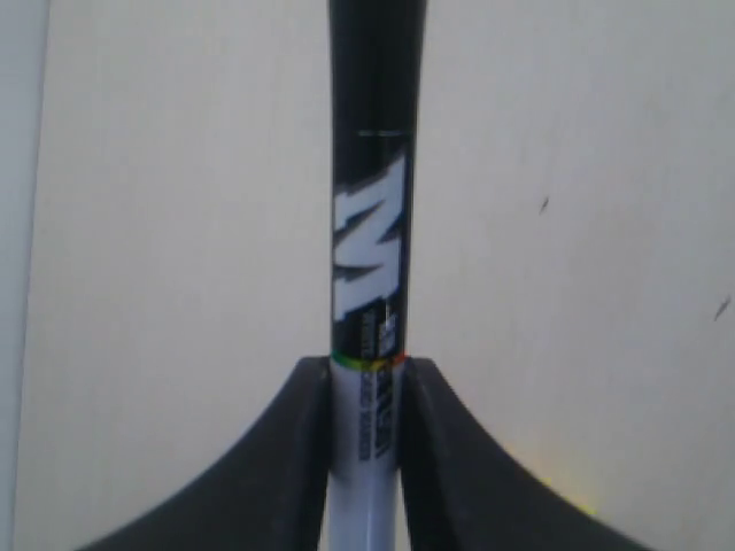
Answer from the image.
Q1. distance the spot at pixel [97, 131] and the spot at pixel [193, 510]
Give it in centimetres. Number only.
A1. 42.1

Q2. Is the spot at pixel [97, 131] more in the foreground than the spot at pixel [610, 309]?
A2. No

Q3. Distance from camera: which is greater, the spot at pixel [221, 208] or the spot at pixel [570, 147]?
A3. spot at pixel [221, 208]

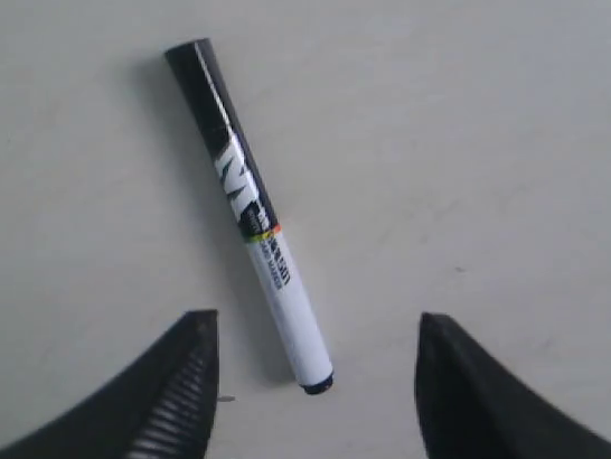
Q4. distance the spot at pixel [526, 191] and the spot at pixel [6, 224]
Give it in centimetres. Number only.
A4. 19.9

